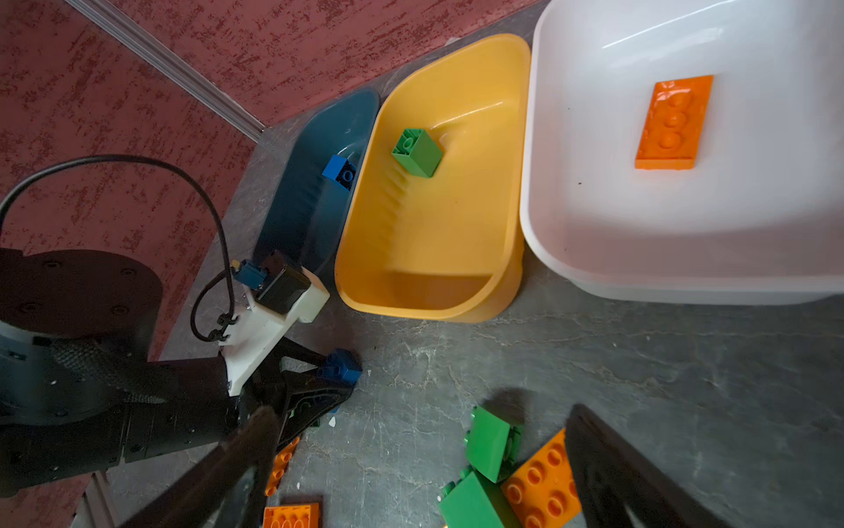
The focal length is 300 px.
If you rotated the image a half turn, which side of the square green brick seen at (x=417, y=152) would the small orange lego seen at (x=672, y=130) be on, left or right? Left.
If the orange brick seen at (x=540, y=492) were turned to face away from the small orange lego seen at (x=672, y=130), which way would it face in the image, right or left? Left.
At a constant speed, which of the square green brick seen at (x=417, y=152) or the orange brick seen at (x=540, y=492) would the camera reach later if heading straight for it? The square green brick.
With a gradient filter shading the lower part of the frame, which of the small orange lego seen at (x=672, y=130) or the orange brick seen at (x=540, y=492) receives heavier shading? The orange brick.
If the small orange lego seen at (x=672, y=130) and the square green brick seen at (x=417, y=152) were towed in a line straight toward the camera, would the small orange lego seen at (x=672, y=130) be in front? Yes.
